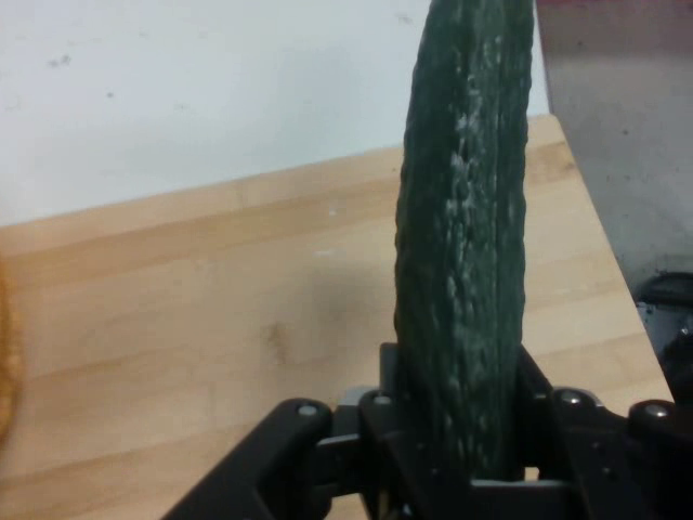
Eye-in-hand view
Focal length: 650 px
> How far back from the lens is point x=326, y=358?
33.7 centimetres
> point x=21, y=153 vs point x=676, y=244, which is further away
Point x=676, y=244
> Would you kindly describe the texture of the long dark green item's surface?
Its skin looks bumpy and ridged, with pale, shiny highlights.
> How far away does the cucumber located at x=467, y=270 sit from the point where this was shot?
14.8 centimetres
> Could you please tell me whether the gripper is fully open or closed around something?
The gripper appears to be closed around the object between its black fingers.
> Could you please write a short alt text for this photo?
A black robotic gripper holds a dark green cucumber above a light wooden surface.
